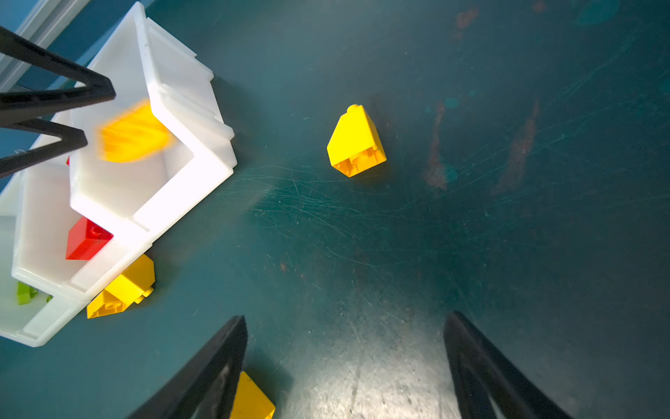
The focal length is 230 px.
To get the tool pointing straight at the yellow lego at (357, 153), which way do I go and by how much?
That's 0.015 m to the right and 0.042 m up.

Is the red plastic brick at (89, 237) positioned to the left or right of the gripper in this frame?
It's left for the red plastic brick at (89, 237).

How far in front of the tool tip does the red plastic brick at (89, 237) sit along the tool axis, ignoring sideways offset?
The red plastic brick at (89, 237): 0.130 m.

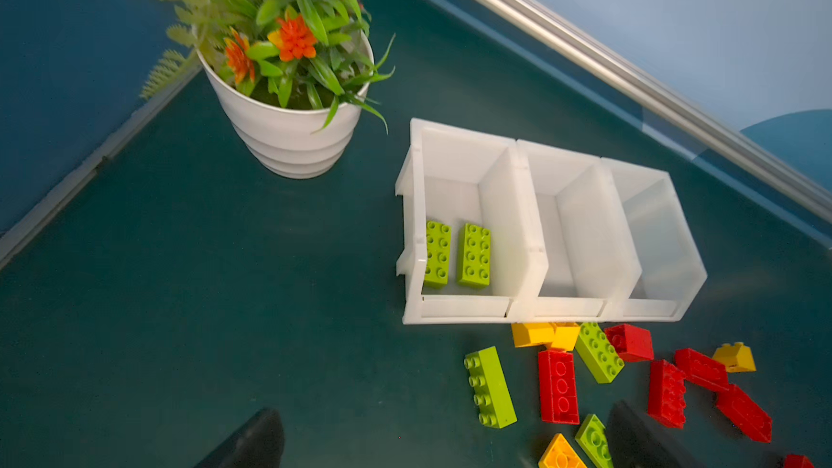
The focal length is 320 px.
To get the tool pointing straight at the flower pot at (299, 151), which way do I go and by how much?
That's 0.117 m to the left and 0.023 m up.

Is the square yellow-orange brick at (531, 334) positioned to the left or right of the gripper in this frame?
It's right for the square yellow-orange brick at (531, 334).

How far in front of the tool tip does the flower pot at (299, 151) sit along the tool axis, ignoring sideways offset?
The flower pot at (299, 151): 0.216 m.

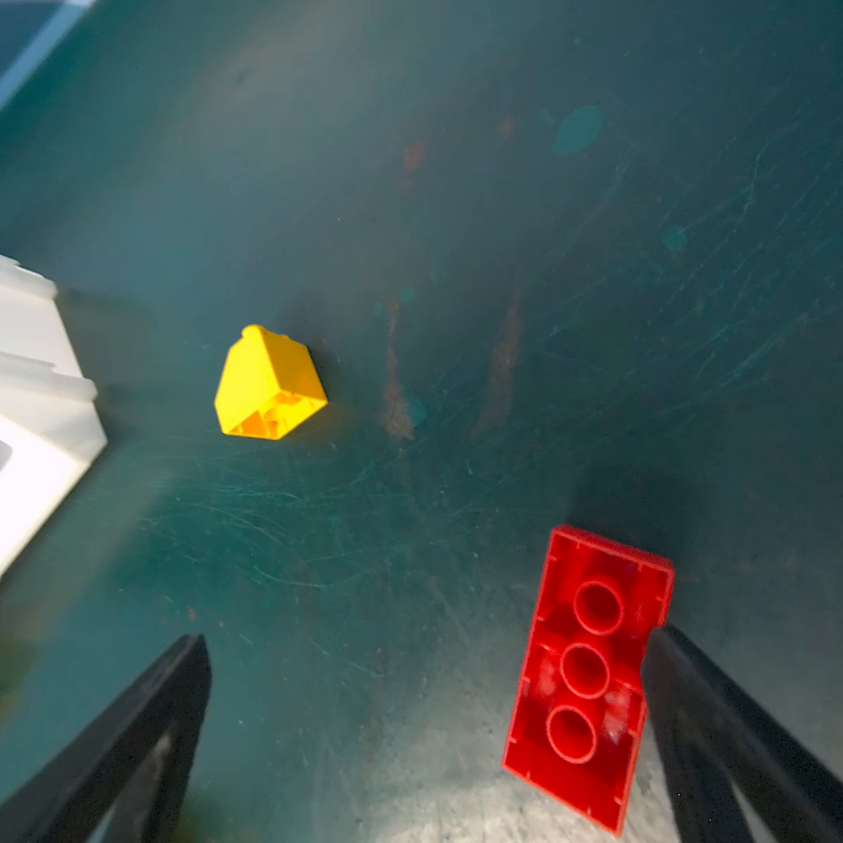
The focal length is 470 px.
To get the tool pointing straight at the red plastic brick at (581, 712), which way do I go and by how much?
That's 0.048 m to the right and 0.042 m down.

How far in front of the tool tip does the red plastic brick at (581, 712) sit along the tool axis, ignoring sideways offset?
The red plastic brick at (581, 712): 0.015 m.

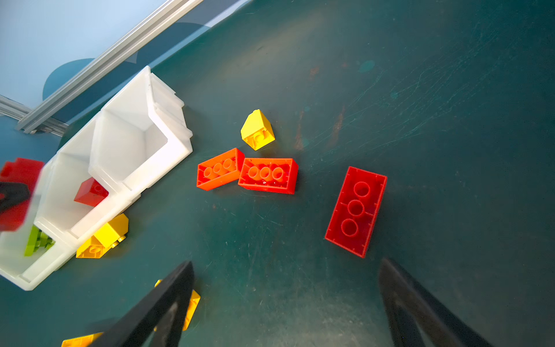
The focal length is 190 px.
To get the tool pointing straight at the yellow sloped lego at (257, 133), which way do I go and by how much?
That's 0.023 m to the left and 0.006 m up.

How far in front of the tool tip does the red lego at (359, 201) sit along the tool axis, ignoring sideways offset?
The red lego at (359, 201): 0.070 m.

